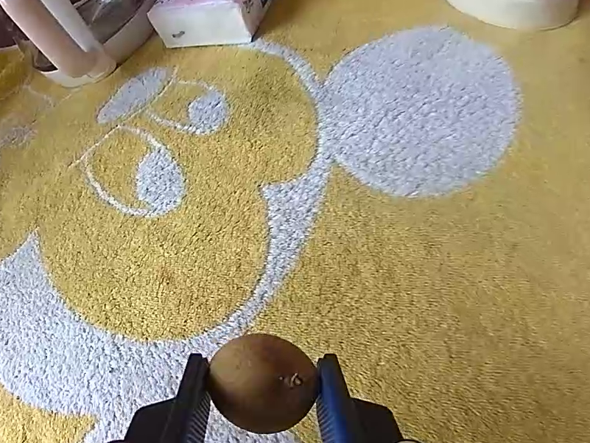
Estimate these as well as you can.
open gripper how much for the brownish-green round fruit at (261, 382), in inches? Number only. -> 1.1
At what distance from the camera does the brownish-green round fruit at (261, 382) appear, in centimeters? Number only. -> 11.1
